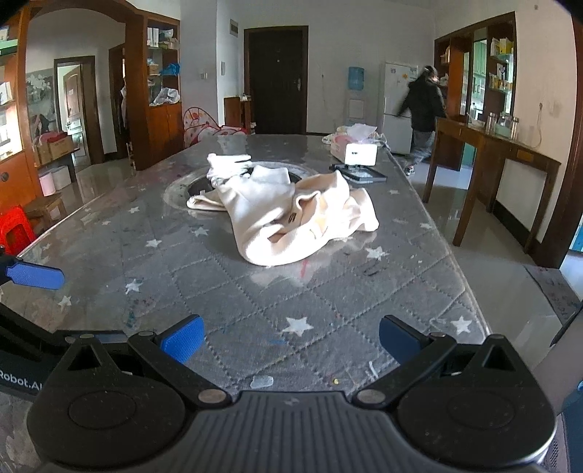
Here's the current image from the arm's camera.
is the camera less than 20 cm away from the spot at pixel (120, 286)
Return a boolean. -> false
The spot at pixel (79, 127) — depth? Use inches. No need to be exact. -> about 130 in
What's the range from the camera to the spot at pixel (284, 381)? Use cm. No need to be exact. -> about 18 cm
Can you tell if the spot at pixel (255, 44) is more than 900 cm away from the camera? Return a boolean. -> false
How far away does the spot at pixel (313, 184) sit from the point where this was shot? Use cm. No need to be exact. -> about 42 cm
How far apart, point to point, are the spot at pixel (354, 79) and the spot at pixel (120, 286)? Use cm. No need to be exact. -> about 437 cm
